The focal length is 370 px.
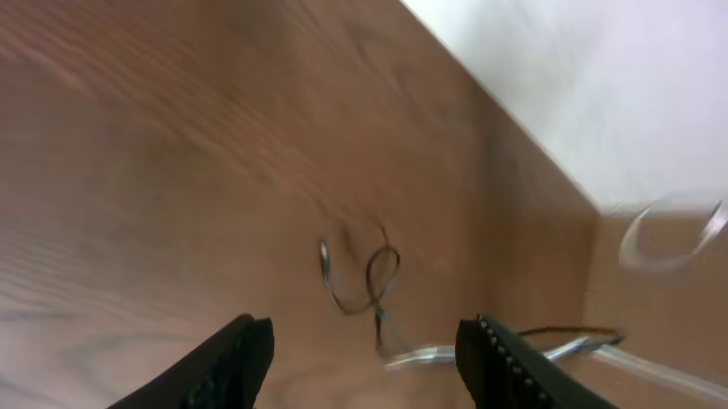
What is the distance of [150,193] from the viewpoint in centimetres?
36.0

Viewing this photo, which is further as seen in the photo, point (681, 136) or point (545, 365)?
point (681, 136)

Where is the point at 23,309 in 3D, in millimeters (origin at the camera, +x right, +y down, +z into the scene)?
(-285, 87, 304)

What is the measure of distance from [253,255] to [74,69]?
0.788 ft

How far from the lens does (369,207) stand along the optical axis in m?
0.53

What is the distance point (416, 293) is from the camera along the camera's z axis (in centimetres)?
58.3

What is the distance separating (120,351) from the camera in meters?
0.34

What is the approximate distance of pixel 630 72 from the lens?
55.1 centimetres

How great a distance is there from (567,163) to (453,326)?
1.582 feet

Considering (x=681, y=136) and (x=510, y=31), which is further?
(x=681, y=136)

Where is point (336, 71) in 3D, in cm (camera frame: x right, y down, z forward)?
(-4.1, -17.9, 49.3)

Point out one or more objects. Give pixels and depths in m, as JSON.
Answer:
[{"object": "white wall", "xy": [593, 80], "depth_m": 0.588}]

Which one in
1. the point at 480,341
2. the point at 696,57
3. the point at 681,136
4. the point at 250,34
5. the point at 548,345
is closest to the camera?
the point at 480,341

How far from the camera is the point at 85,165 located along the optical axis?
328mm

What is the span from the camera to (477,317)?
678 mm

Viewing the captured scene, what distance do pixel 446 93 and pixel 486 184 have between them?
0.619 ft

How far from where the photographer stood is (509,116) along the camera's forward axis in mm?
746

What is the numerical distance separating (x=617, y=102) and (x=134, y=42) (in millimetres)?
697
